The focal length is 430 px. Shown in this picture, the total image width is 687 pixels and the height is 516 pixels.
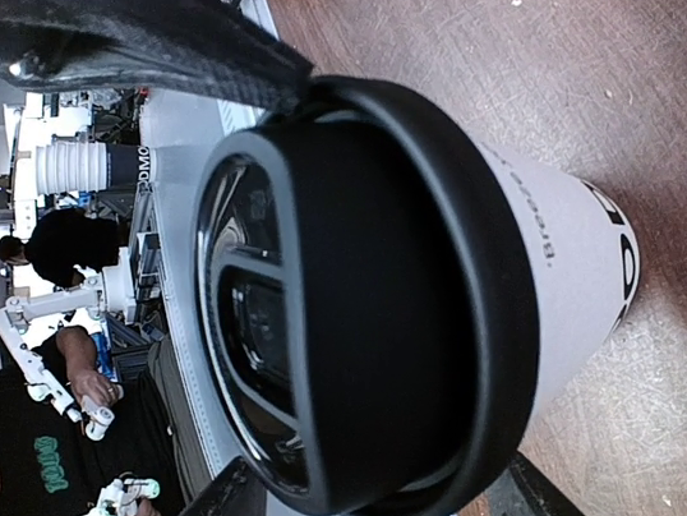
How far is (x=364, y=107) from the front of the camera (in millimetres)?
59

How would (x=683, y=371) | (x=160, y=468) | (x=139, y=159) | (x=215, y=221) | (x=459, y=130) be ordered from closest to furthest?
(x=459, y=130), (x=215, y=221), (x=683, y=371), (x=139, y=159), (x=160, y=468)

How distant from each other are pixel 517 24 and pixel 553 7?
0.018 m

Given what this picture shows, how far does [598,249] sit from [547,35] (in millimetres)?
101

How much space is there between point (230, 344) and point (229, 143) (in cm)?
4.1

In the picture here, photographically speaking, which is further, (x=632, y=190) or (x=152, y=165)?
(x=152, y=165)

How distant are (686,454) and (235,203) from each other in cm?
16.3

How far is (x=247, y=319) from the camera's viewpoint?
3.28 inches

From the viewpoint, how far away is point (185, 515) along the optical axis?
6.7 centimetres

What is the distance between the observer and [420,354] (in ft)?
0.172

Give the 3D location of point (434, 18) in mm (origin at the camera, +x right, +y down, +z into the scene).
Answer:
(43, -115, 184)

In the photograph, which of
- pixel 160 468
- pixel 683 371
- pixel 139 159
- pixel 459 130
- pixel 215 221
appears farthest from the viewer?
pixel 160 468

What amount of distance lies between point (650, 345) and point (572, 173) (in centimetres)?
6.8

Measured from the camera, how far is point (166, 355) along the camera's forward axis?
0.800m

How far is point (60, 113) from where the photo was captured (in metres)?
3.197

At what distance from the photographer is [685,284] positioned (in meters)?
0.110

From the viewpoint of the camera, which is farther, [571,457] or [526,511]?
[571,457]

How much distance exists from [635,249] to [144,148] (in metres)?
0.754

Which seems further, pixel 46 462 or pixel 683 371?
pixel 46 462

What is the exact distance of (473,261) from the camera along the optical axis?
1.97 inches

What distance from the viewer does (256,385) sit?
0.082 meters

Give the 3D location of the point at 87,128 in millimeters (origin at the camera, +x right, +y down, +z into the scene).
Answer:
(-2186, -1072, 3134)

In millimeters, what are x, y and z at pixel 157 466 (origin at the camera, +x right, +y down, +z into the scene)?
(-391, 433, 778)
